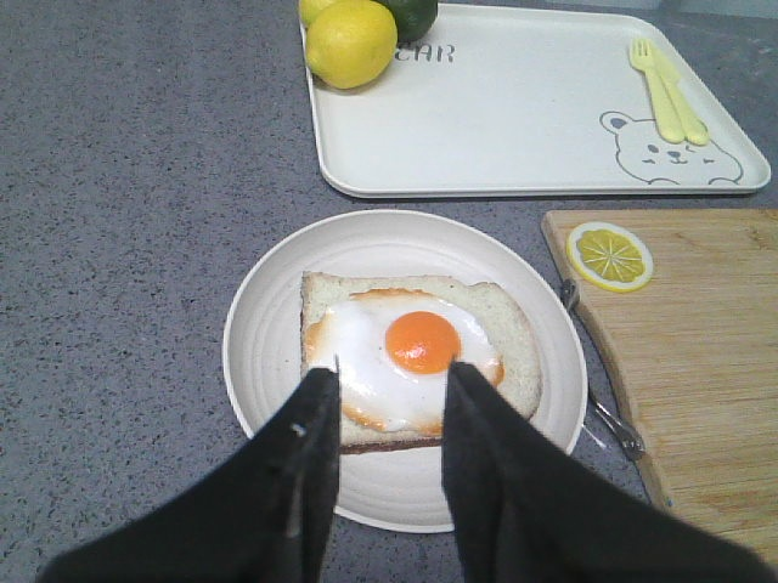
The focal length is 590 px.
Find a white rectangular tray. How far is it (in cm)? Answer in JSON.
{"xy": [514, 102], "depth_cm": 53.1}
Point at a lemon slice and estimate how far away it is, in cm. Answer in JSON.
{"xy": [612, 258], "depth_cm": 39.9}
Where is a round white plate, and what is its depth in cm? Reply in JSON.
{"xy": [390, 491], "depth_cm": 29.8}
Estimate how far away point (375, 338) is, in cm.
32.4
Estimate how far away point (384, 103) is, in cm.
50.1
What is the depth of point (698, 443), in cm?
32.5
